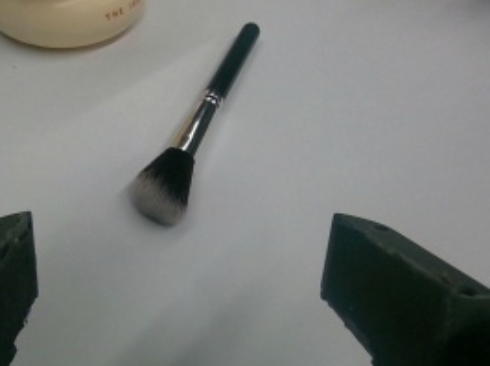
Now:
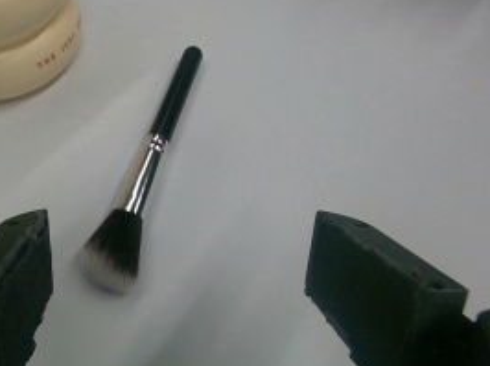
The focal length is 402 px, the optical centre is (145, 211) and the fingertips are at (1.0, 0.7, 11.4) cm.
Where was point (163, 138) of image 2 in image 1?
[219, 94]
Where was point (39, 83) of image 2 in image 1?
[103, 37]
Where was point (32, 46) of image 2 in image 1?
out of view
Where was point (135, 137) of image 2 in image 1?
[189, 95]
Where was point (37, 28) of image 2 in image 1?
out of view
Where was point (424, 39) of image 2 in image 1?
[477, 45]
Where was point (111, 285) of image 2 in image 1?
[161, 213]
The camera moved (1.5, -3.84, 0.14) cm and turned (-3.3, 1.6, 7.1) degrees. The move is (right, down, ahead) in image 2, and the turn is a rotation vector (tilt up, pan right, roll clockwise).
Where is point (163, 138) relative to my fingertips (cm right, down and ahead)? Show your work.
In image 1: (219, 94)
Lens distortion: small
Corrected for the turn = (219, 94) rotated by (3.3, -1.6, -7.1) degrees = (192, 61)
Disparity in y = 61 - 138 = -77 px
Pixels from centre = 61 - 211 = -150 px
Depth = (focal length * move down - pixels from centre * move ahead) / disparity = (402 * (-3.84) - (-150) * 0.14) / (-77) = (-1543.68 - (-21)) / (-77) = -1522.68 / (-77) = 19.8 cm
Right of the camera = (x - centre x) * depth / focal length = (163 - 145) * 19.8 / 402 = 0.9 cm
Down from the camera = (y - centre y) * depth / focal length = (138 - 211) * 19.8 / 402 = -3.6 cm
From the fingertips = (right, down, depth) - fingertips = (0.9, -3.6, 19.8) - (1.0, 0.7, 11.4) = (-0.1, -4.3, 8.4) cm
Is that point where the fingertips would close? no
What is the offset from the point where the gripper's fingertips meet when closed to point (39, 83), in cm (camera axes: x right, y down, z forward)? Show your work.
In image 1: (103, 37)
Lens distortion: small
Corrected for the turn = (103, 37) rotated by (3.3, -1.6, -7.1) degrees = (67, 16)
Disparity in y = 16 - 83 = -67 px
Pixels from centre = 16 - 211 = -195 px
Depth = (focal length * move down - pixels from centre * move ahead) / disparity = (402 * (-3.84) - (-195) * 0.14) / (-67) = (-1543.68 - (-27.3)) / (-67) = -1516.38 / (-67) = 22.6 cm
Right of the camera = (x - centre x) * depth / focal length = (39 - 145) * 22.6 / 402 = -6.0 cm
Down from the camera = (y - centre y) * depth / focal length = (83 - 211) * 22.6 / 402 = -7.2 cm
From the fingertips = (right, down, depth) - fingertips = (-6.0, -7.2, 22.6) - (1.0, 0.7, 11.4) = (-7.0, -7.9, 11.2) cm
Is that point where the fingertips would close? no
